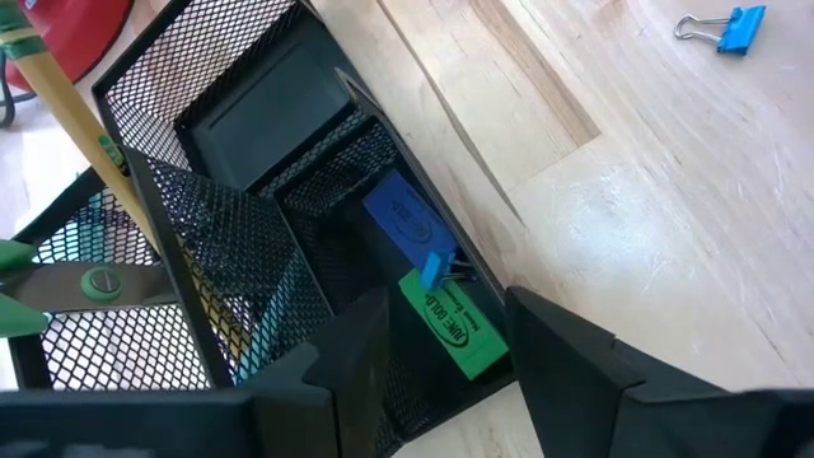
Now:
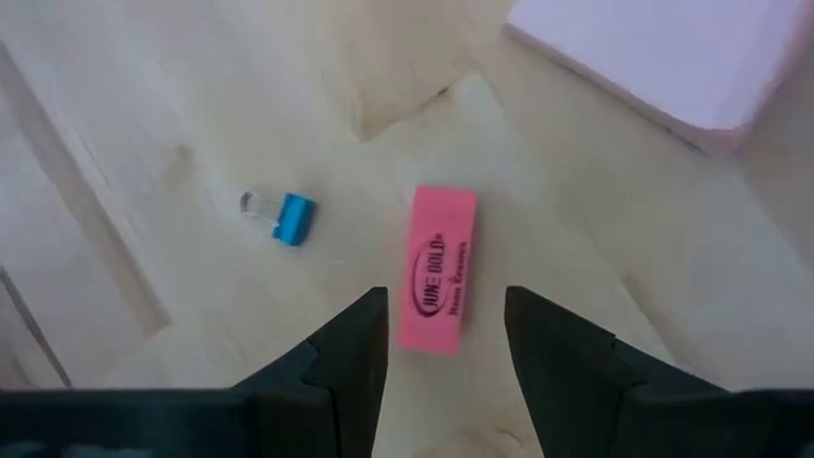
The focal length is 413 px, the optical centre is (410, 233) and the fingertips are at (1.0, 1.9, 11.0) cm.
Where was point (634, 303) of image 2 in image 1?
out of view
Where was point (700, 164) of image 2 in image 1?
out of view
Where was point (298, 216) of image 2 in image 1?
[755, 21]
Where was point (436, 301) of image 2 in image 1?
out of view
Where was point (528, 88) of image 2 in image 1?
out of view
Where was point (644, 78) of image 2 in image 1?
out of view
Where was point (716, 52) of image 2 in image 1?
out of view
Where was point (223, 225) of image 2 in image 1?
[656, 50]
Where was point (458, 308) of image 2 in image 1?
out of view
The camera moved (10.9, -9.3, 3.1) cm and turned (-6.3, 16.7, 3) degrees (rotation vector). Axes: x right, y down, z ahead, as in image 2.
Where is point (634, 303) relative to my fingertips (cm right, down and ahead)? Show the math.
Same point in image 1: out of view, so can't triangulate
Depth: about 13.0 cm
Right of the camera = (x - centre x) * depth / focal length = (634 - 410) * 13.0 / 413 = 7.1 cm
Down from the camera = (y - centre y) * depth / focal length = (303 - 233) * 13.0 / 413 = 2.2 cm
Offset = (right, down, depth) - fingertips = (7.1, 2.2, 13.0) - (1.0, 1.9, 11.0) = (6.1, 0.3, 2.0) cm
If I closed now, would that point be between the fingertips? no
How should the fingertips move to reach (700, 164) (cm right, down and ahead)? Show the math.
Same point in image 1: out of view, so can't triangulate
Depth: about 12.8 cm
Right of the camera = (x - centre x) * depth / focal length = (700 - 410) * 12.8 / 413 = 9.0 cm
Down from the camera = (y - centre y) * depth / focal length = (164 - 233) * 12.8 / 413 = -2.1 cm
Offset = (right, down, depth) - fingertips = (9.0, -2.1, 12.8) - (1.0, 1.9, 11.0) = (8.0, -4.0, 1.8) cm
If I closed now, would that point be between the fingertips? no
